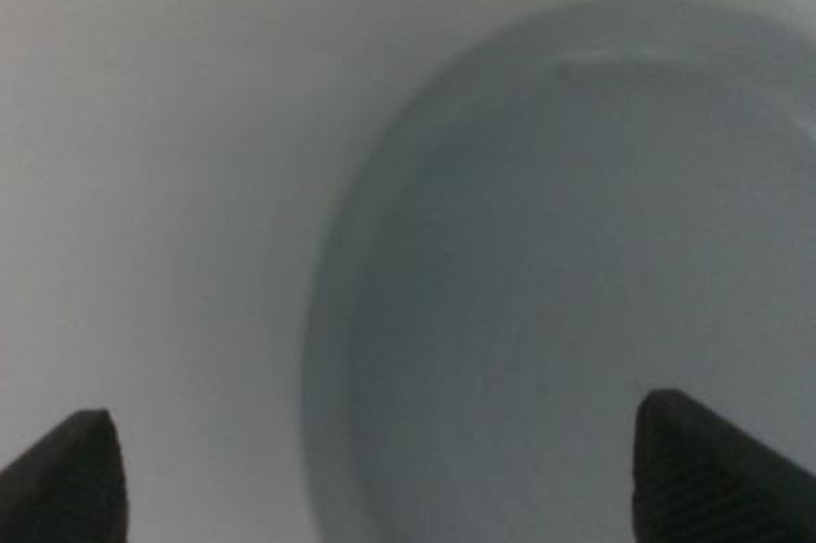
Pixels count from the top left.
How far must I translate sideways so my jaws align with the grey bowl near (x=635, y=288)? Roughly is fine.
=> 7 cm right
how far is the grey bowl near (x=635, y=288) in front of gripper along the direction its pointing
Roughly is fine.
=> 10 cm
